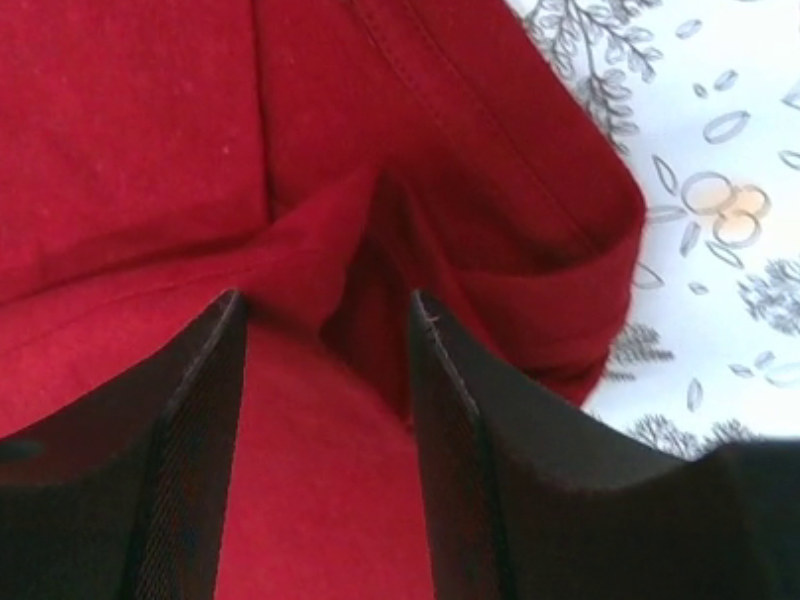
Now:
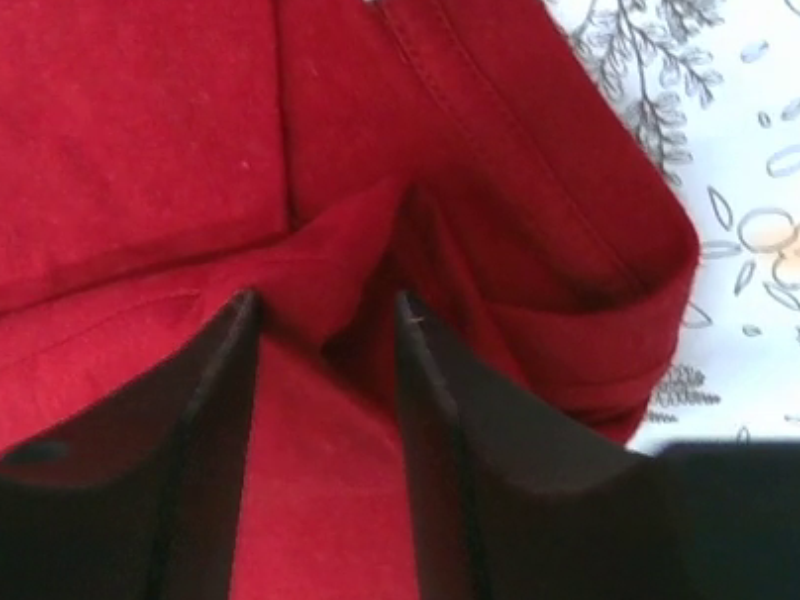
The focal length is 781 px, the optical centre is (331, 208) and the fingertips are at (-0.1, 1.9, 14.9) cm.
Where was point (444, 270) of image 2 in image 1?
[417, 243]
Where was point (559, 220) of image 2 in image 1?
[520, 189]
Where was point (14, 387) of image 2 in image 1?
[2, 379]
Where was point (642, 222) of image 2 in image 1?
[595, 190]
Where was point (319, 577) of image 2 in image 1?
[304, 551]
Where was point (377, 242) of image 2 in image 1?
[356, 226]
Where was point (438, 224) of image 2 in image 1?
[410, 200]
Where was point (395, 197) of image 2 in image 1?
[371, 181]
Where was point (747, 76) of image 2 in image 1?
[683, 51]
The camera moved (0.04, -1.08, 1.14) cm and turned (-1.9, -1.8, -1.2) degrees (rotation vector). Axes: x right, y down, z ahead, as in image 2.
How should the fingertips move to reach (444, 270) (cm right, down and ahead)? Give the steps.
Same point in image 1: (417, 243)
Lens distortion: small
Without the rotation = (417, 243) rotated by (1.9, 1.8, 1.2) degrees = (441, 219)
Shift in y = 219 - 270 = -51 px
Pixels from centre = 219 - 208 = 11 px
Depth = (focal length × move down - pixels from centre × move ahead) / shift = (781 × (-1.08) - 11 × 1.14) / (-51) = (-843.48 - 12.54) / (-51) = -856.02 / (-51) = 16.8 cm
Right of the camera = (x - centre x) × depth / focal length = (444 - 331) × 16.8 / 781 = 2.4 cm
Down from the camera = (y - centre y) × depth / focal length = (270 - 208) × 16.8 / 781 = 1.3 cm
Offset = (right, down, depth) - fingertips = (2.4, 1.3, 16.8) - (-0.1, 1.9, 14.9) = (2.5, -0.6, 1.9) cm
Is that point where the fingertips would close? no
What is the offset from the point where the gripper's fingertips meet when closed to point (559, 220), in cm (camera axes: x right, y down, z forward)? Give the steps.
Same point in image 1: (520, 189)
Lens distortion: small
Without the rotation = (520, 189) rotated by (1.9, 1.8, 1.2) degrees = (547, 167)
Shift in y = 167 - 220 = -53 px
Pixels from centre = 167 - 208 = -41 px
Depth = (focal length × move down - pixels from centre × move ahead) / shift = (781 × (-1.08) - (-41) × 1.14) / (-53) = (-843.48 - (-46.74)) / (-53) = -796.74 / (-53) = 15.0 cm
Right of the camera = (x - centre x) × depth / focal length = (559 - 331) × 15.0 / 781 = 4.4 cm
Down from the camera = (y - centre y) × depth / focal length = (220 - 208) × 15.0 / 781 = 0.2 cm
Offset = (right, down, depth) - fingertips = (4.4, 0.2, 15.0) - (-0.1, 1.9, 14.9) = (4.5, -1.7, 0.1) cm
Is that point where the fingertips would close? maybe
